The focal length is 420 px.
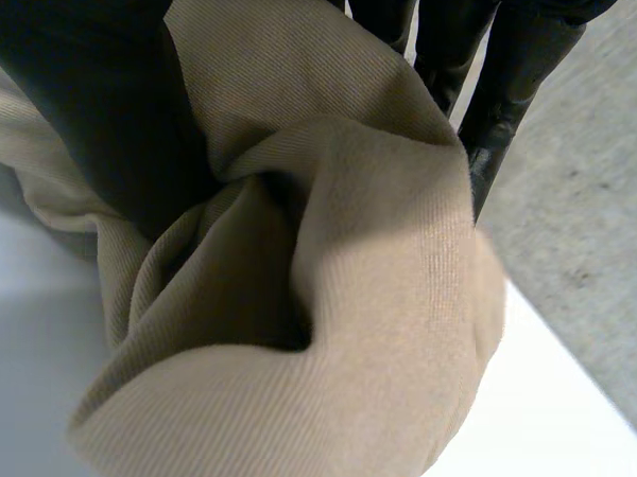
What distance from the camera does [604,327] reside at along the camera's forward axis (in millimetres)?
525

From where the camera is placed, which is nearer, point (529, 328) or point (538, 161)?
point (529, 328)

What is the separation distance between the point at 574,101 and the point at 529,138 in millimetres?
70

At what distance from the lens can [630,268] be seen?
1.680 ft

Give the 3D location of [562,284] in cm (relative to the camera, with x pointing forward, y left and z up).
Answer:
(55.2, -32.4, -6.1)

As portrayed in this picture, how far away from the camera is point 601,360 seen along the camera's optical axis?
526 mm

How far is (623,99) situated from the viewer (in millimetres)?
518

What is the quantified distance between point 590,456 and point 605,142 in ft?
1.29

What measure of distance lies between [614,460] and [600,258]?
0.27 metres

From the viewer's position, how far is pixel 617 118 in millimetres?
522

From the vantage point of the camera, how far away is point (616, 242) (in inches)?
20.47

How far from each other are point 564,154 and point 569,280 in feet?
0.55

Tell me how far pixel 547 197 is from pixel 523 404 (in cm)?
36.5

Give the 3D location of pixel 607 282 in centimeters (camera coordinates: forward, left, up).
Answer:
(52.4, -36.6, -5.6)

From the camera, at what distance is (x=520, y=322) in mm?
448

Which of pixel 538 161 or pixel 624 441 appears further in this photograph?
pixel 538 161

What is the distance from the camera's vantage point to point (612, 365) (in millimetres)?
520

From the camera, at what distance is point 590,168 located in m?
0.54

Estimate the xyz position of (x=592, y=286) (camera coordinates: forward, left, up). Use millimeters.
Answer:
(533, -352, -62)

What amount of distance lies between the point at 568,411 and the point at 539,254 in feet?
0.87
